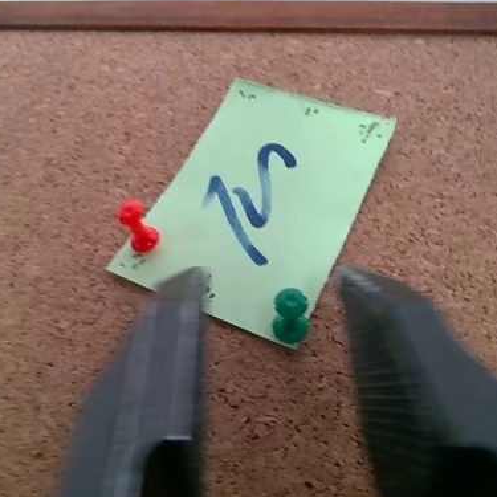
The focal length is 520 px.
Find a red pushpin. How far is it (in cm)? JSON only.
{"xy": [143, 236], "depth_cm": 12.9}
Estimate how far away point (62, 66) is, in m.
0.19
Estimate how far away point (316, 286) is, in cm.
12.3
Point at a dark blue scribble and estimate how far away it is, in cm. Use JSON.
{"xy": [218, 188], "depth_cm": 14.4}
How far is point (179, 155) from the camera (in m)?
0.15
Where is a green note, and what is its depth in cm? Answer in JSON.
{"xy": [259, 208], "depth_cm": 13.8}
